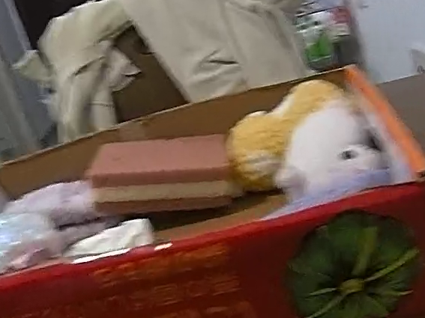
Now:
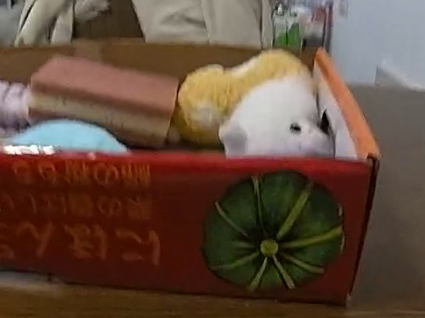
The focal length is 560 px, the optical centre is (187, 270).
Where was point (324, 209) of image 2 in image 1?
[393, 236]
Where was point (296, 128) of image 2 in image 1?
[348, 154]
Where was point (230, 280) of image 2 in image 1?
out of view
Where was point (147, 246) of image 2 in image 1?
[239, 315]
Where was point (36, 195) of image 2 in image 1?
[123, 296]
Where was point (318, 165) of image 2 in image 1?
[376, 197]
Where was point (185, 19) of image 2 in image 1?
[214, 62]
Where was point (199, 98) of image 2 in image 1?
[249, 149]
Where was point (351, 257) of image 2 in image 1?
out of view
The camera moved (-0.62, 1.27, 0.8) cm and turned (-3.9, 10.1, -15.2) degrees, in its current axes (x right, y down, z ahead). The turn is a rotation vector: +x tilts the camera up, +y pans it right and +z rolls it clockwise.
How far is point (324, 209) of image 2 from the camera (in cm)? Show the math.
Match in image 1: (393, 236)
Lens distortion: too large to triangulate
Depth by eye ≈ 21.7 cm
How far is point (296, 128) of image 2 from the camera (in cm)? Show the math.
Match in image 1: (348, 154)
Lens distortion: too large to triangulate
Depth by eye ≈ 31.2 cm
